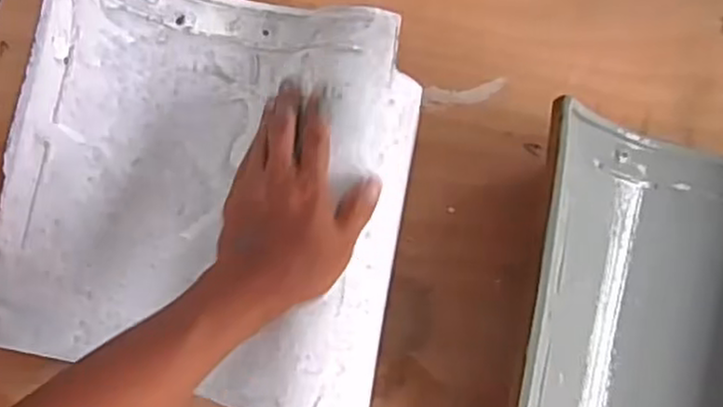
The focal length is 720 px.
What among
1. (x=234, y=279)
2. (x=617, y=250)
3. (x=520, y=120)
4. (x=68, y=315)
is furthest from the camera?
(x=520, y=120)

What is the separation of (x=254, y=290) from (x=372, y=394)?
0.162 m

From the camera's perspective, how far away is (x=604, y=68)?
650 millimetres

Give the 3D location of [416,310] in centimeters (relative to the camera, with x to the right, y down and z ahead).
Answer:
(4.0, 8.7, 60.0)

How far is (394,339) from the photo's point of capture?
1.937ft

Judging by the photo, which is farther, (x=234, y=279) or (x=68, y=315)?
(x=68, y=315)

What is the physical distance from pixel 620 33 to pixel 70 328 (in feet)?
1.703

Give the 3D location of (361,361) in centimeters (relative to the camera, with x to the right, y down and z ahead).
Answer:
(-0.3, 11.9, 54.8)

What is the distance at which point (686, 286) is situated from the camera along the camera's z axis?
2.062 ft

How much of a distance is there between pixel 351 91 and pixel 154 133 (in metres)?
0.161

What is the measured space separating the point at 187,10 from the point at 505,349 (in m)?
0.377

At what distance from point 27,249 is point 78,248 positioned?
41 millimetres

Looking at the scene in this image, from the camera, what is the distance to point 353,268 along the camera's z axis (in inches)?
21.15

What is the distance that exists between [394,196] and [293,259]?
0.383 ft

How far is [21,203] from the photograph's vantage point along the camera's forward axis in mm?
491

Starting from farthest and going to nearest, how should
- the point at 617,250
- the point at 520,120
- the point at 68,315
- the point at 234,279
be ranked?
the point at 520,120
the point at 617,250
the point at 68,315
the point at 234,279

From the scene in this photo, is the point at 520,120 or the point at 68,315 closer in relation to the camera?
the point at 68,315

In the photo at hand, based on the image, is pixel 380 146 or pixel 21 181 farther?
pixel 380 146

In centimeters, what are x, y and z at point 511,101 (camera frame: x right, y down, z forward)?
(12.0, -8.6, 63.5)

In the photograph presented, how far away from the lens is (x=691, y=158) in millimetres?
637

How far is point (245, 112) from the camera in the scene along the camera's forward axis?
1.898 feet

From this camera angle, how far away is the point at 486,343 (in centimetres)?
60.0

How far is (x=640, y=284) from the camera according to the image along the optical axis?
0.636m
